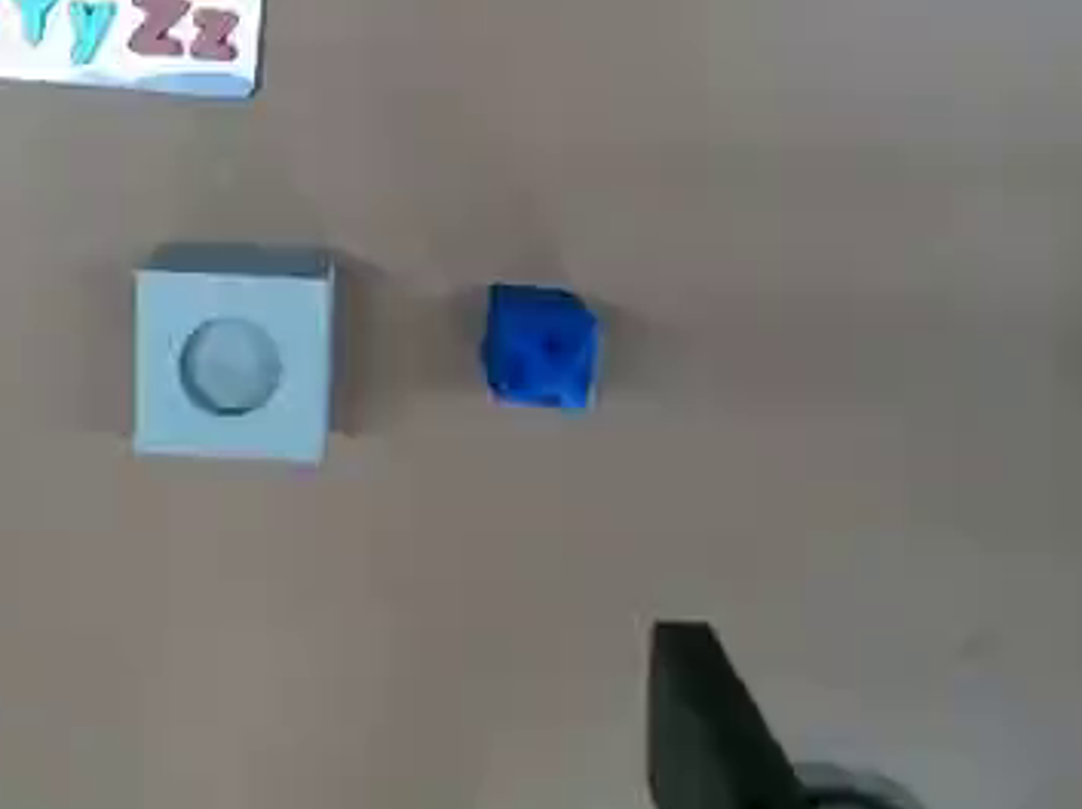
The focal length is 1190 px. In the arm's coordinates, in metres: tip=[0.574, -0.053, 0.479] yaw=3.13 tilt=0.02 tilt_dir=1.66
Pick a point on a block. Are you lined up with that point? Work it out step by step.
Block: pixel (234, 372)
Going straight down, the gripper lands at: (368, 215)
Error right in the image ≈ -0.064 m
Error up in the image ≈ -0.069 m
Image right, in the arm's axes = (cos(yaw), sin(yaw)) = (cos(3.13), sin(3.13)) = (-1.000, 0.012)
Image up, in the arm's axes = (-sin(yaw), cos(yaw)) = (-0.012, -1.000)
Move = error right * image right + error up * image up = -0.064 * (-1.000, 0.012) + (-0.069) * (-0.012, -1.000) = (0.065, 0.068) m
New position = tip + move = (0.574, -0.053) + (0.065, 0.068) = (0.639, 0.015) m
Length of the move = sqrt(0.065^2 + 0.068^2) = 0.094 m
Lined up (within 0.02 m)? 0.094 >= 0.02, so no
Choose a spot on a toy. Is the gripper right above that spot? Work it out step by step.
Toy: pixel (537, 347)
Going straight down, the gripper lands at: (368, 215)
Error right in the image ≈ 0.081 m
Error up in the image ≈ -0.055 m
Image right, in the arm's axes = (cos(yaw), sin(yaw)) = (cos(3.13), sin(3.13)) = (-1.000, 0.012)
Image up, in the arm's axes = (-sin(yaw), cos(yaw)) = (-0.012, -1.000)
Move = error right * image right + error up * image up = 0.081 * (-1.000, 0.012) + (-0.055) * (-0.012, -1.000) = (-0.080, 0.056) m
New position = tip + move = (0.574, -0.053) + (-0.080, 0.056) = (0.494, 0.003) m
Length of the move = sqrt((-0.080)^2 + 0.056^2) = 0.098 m
Lined up (within 0.02 m)? 0.098 >= 0.02, so no
